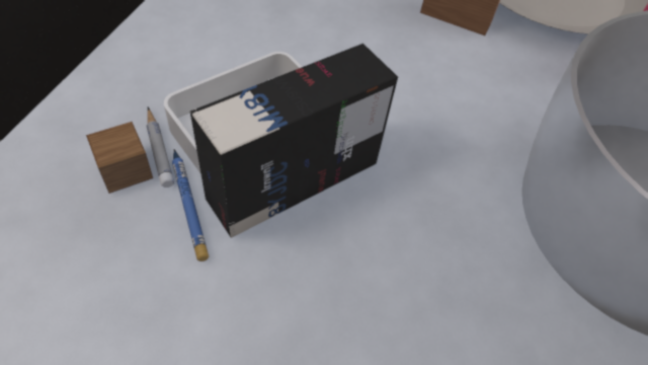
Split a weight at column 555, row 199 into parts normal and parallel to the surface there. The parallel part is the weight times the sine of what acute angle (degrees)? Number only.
84

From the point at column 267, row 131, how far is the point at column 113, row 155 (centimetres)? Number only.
13.4

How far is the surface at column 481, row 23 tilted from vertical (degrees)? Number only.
0

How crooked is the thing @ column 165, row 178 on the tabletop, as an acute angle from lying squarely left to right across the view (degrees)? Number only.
69

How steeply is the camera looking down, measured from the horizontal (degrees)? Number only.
53

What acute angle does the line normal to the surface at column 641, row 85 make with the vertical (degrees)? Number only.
83

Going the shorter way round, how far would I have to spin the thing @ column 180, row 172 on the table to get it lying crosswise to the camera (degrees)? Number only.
70

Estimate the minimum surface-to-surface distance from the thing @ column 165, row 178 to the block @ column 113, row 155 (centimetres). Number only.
0.4

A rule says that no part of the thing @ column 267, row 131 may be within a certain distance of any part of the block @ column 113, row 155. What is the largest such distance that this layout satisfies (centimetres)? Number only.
4.6

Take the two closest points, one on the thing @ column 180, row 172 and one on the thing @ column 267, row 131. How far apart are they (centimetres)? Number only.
0.9

